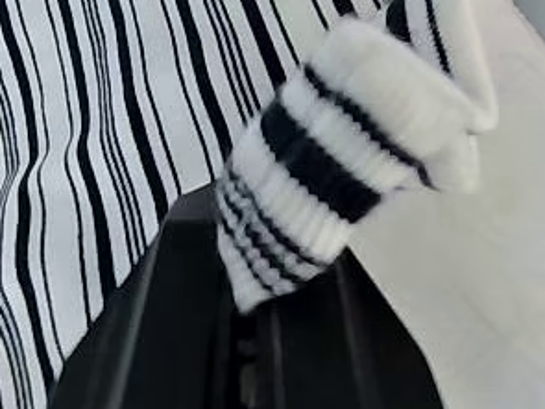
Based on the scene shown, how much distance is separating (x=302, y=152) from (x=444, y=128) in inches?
0.57

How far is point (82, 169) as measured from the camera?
0.565 ft

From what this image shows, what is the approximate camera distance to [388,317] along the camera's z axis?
6.3 cm

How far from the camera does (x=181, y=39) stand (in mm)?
173

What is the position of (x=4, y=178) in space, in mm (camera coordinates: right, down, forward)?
(-91, -9, 189)

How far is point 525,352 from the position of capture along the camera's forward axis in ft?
0.349

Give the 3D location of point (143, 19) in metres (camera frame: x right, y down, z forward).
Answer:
(-0.044, -0.062, 0.183)

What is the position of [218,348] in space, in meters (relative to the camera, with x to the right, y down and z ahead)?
(-0.006, 0.015, 0.059)

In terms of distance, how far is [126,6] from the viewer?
18.9cm

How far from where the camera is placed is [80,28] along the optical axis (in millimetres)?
196

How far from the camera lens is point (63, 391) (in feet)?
0.195

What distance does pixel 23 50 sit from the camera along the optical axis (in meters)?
0.207

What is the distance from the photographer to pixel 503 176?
0.115m
